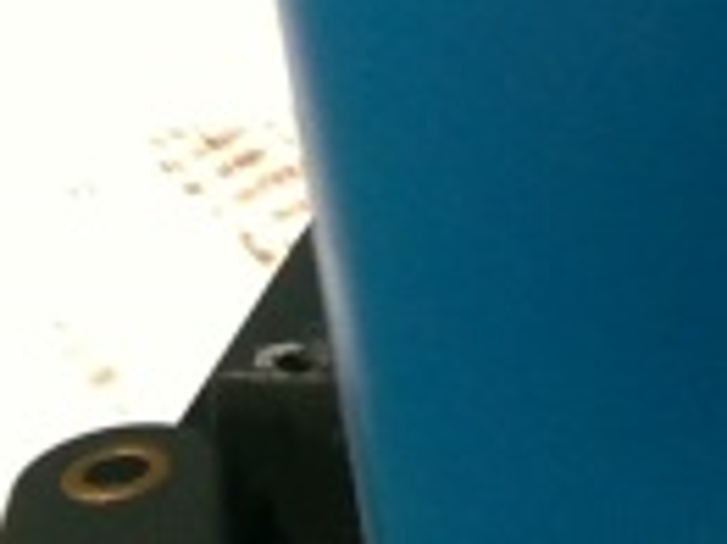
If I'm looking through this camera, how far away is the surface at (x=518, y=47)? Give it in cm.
Looks like 4.3 cm.
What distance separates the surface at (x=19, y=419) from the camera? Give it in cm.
23.5 cm, roughly.
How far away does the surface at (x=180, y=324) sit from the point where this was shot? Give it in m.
0.251 m or so.
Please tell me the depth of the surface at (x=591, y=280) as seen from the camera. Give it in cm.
Maybe 4.7 cm.
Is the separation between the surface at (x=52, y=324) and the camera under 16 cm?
nope
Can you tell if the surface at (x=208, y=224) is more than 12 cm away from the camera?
yep
